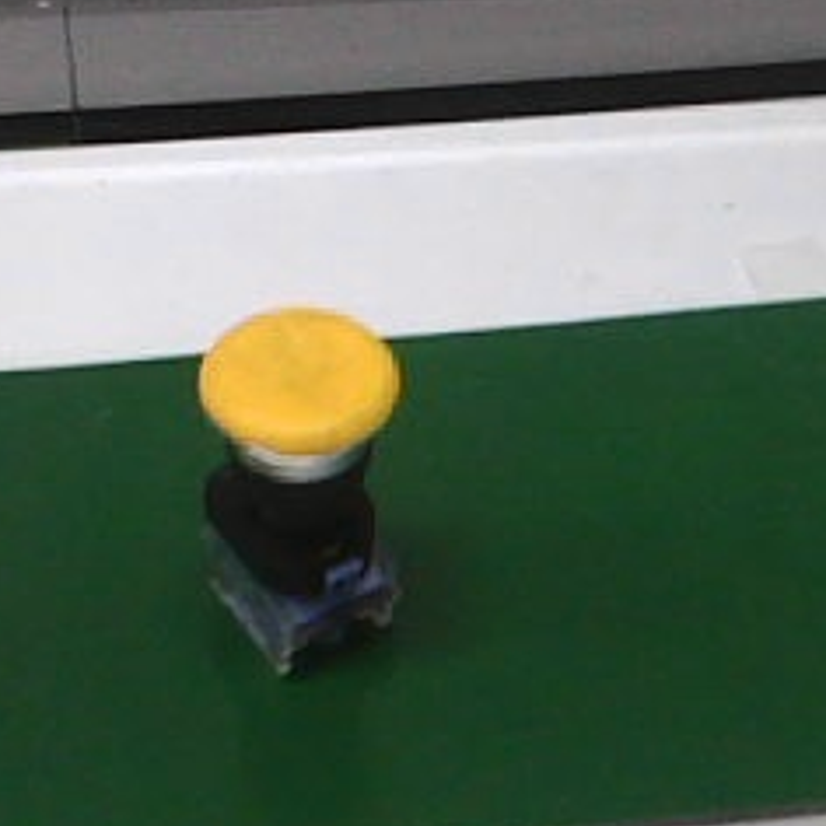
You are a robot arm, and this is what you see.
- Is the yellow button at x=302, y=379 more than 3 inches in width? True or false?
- False.
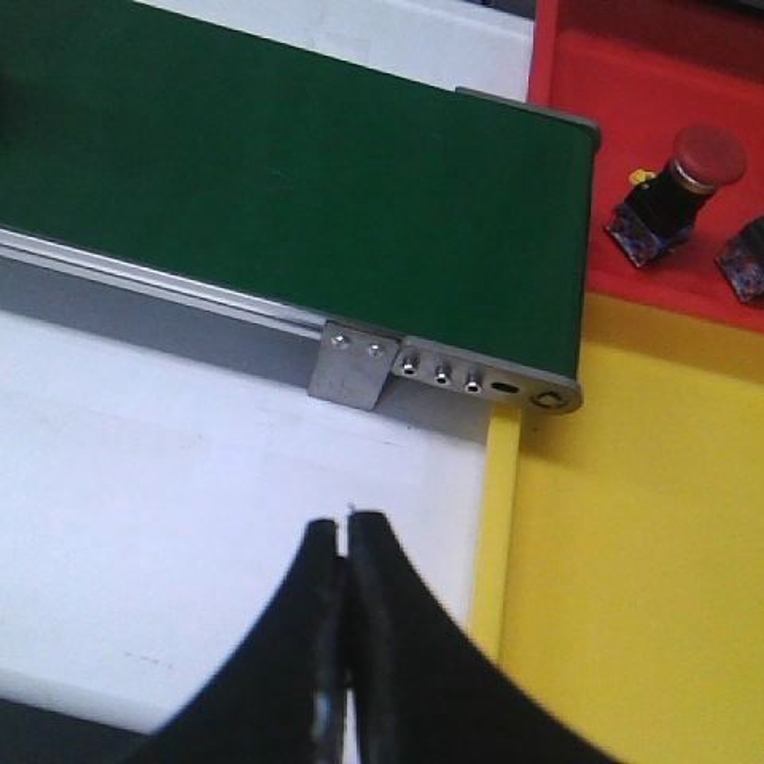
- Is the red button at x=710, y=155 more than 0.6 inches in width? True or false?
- True.
